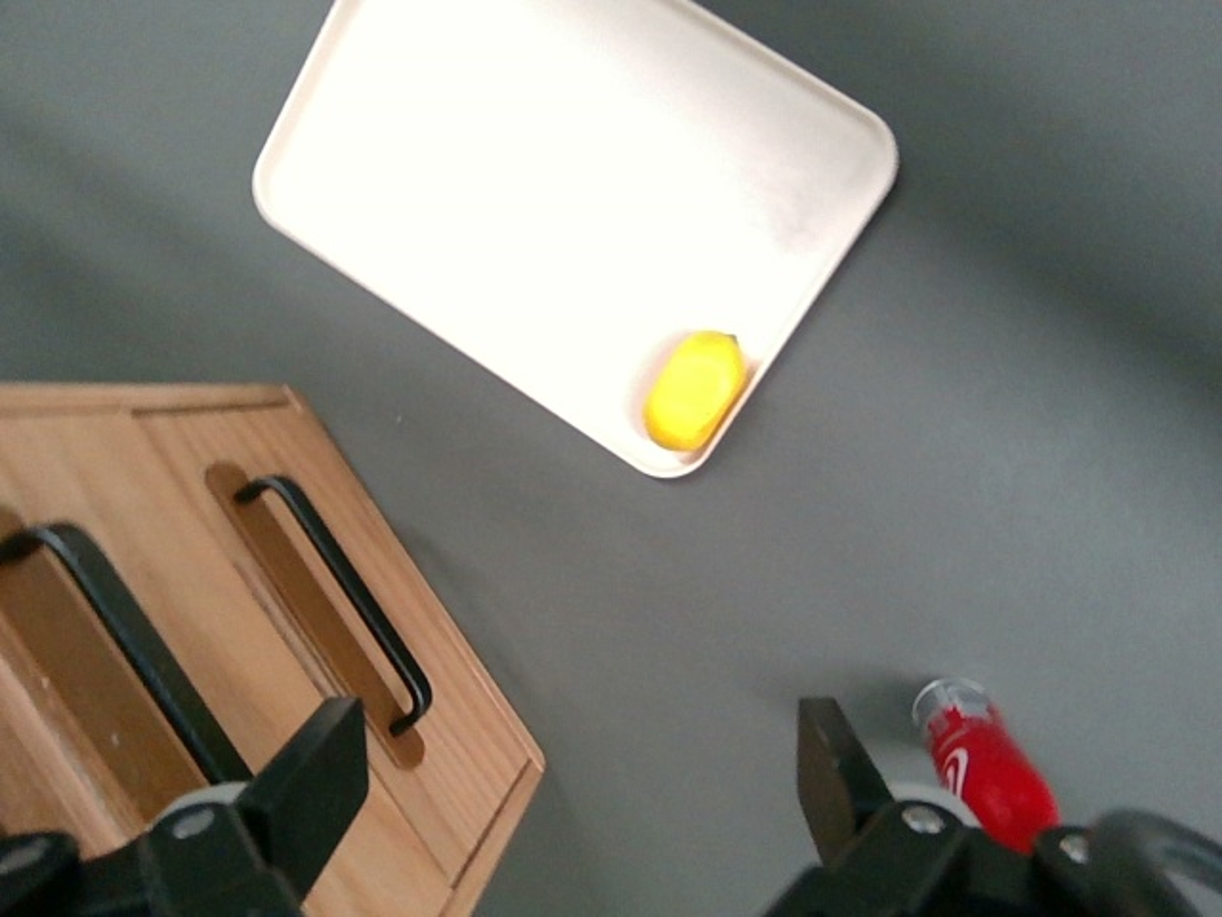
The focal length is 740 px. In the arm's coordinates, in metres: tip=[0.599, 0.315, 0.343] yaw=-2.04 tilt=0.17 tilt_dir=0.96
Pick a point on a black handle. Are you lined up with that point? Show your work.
Black handle: pixel (291, 491)
Going straight down, the gripper lands at: (694, 480)
Error right in the image ≈ -0.221 m
Error up in the image ≈ 0.011 m
Image right, in the arm's axes = (cos(yaw), sin(yaw)) = (cos(-2.04), sin(-2.04)) = (-0.452, -0.892)
Image up, in the arm's axes = (-sin(yaw), cos(yaw)) = (0.892, -0.452)
Move = error right × image right + error up × image up = -0.221 × (-0.452, -0.892) + 0.011 × (0.892, -0.452) = (0.110, 0.192) m
New position = tip + move = (0.599, 0.315) + (0.110, 0.192) = (0.709, 0.507) m
Length of the move = √(0.110² + 0.192²) = 0.221 m
Lined up (within 0.02 m)? 0.221 ≥ 0.02, so no
